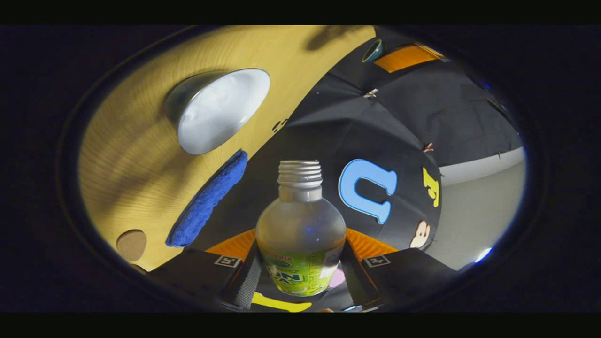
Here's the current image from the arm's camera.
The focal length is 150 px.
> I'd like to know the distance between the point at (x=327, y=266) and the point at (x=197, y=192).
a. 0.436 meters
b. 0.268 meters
b.
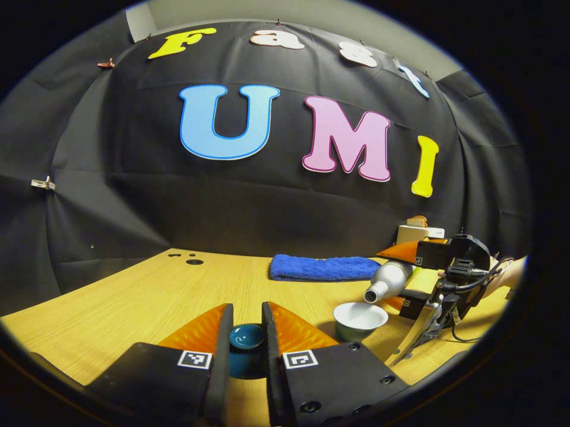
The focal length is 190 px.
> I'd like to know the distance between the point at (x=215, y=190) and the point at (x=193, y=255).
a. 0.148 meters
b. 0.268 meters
b.
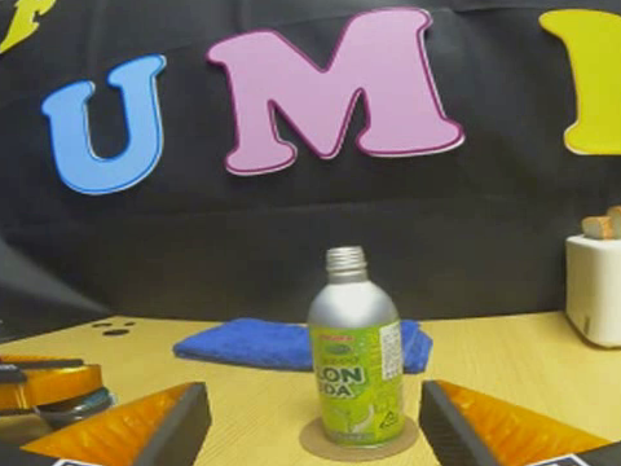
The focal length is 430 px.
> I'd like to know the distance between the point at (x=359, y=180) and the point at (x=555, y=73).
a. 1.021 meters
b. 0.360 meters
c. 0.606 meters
b.
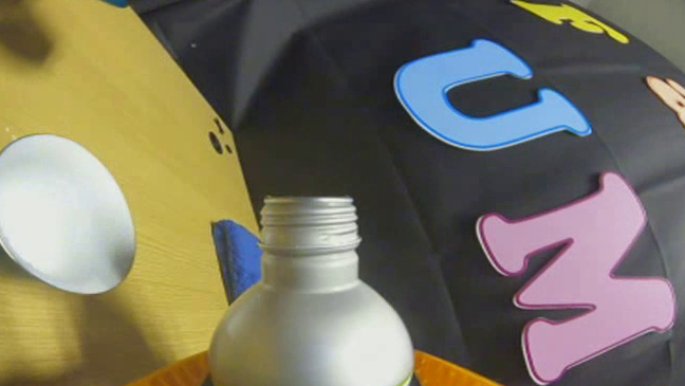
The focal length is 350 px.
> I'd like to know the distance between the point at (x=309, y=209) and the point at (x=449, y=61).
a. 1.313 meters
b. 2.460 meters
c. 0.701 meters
c.
